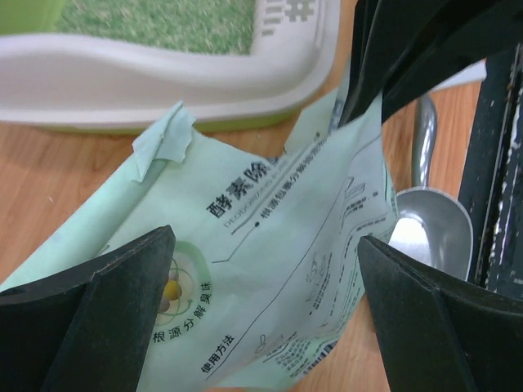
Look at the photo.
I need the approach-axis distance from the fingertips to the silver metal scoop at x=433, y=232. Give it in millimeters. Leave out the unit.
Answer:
90
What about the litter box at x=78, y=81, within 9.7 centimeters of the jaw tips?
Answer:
no
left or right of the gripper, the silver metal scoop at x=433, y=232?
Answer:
right
